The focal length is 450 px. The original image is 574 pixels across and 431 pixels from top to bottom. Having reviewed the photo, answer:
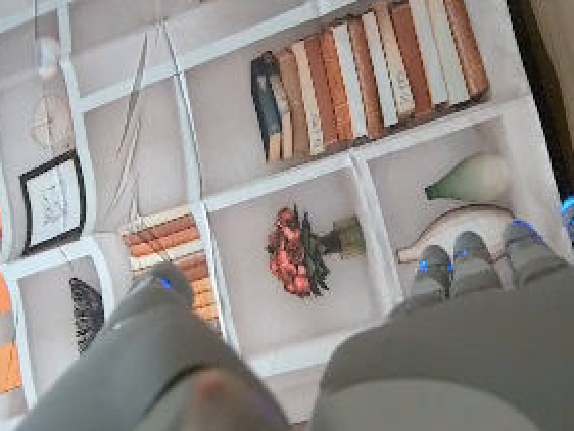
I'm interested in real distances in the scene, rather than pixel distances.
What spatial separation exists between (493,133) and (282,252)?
0.847ft

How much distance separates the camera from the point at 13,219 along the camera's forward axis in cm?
67.0

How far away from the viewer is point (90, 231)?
2.019ft

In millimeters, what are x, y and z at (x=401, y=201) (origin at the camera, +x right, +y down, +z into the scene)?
(124, -14, 472)

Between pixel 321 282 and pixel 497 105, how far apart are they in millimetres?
256

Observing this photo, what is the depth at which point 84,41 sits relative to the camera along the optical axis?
2.075 feet

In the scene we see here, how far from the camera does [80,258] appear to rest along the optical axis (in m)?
0.62

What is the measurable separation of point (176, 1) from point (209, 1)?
50mm

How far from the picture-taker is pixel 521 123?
1.366 feet

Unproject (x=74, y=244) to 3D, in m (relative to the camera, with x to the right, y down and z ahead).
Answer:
(-0.263, 0.030, 0.624)

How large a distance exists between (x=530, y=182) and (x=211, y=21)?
1.339ft

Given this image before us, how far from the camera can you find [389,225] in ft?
1.57

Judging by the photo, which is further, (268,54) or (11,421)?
(11,421)

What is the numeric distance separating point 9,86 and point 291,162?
43.1 cm

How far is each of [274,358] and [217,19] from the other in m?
0.38

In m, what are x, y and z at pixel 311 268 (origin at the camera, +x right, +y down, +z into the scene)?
(0.031, 0.054, 0.515)

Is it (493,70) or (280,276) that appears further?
(280,276)

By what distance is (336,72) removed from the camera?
499mm

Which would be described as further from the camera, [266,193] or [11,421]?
[11,421]

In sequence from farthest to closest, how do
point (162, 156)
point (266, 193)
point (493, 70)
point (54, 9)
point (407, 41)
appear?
1. point (54, 9)
2. point (162, 156)
3. point (266, 193)
4. point (407, 41)
5. point (493, 70)

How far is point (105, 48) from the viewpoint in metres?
0.62

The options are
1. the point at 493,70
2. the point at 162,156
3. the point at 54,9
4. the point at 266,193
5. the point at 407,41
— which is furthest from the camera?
the point at 54,9

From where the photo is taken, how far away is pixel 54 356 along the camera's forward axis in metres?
0.65
